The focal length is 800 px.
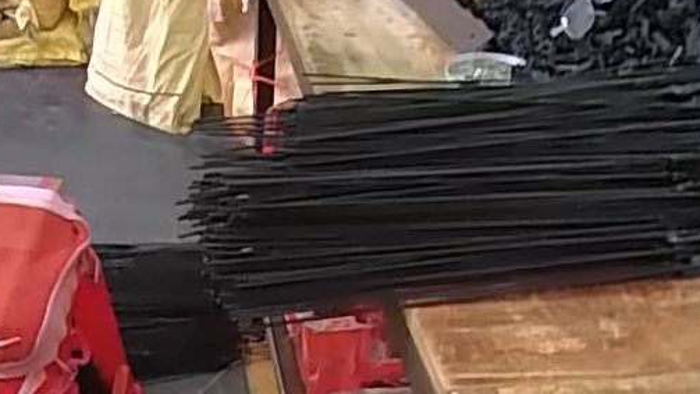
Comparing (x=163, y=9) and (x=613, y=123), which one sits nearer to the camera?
(x=613, y=123)

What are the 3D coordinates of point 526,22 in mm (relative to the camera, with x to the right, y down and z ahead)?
(181, -182, 902)

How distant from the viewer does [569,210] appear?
1.904 feet

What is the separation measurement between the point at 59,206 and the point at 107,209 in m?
0.75

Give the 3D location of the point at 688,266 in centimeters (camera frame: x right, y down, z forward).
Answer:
(22.3, 4.8, 58.1)

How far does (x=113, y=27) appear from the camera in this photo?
201.3 centimetres

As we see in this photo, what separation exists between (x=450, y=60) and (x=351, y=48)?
0.360ft

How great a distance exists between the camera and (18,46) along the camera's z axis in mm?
2191

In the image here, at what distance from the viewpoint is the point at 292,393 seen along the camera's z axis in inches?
46.15

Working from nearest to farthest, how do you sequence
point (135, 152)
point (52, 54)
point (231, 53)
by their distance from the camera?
point (231, 53) → point (135, 152) → point (52, 54)

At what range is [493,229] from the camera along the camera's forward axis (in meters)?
0.57

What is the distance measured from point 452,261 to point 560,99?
0.17m

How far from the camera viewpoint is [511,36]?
0.88m

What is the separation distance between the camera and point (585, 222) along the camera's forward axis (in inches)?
22.68

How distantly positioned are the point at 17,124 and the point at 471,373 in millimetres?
1785

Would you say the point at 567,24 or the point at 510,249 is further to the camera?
the point at 567,24

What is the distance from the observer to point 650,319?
549mm

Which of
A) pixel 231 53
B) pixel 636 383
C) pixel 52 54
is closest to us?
pixel 636 383

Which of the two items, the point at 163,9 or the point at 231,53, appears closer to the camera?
the point at 231,53

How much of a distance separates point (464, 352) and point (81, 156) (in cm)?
160.7

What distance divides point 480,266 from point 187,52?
1518 millimetres

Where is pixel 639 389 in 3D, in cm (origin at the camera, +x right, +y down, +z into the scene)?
(16.6, 11.3, 49.5)

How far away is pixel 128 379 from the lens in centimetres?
124.4
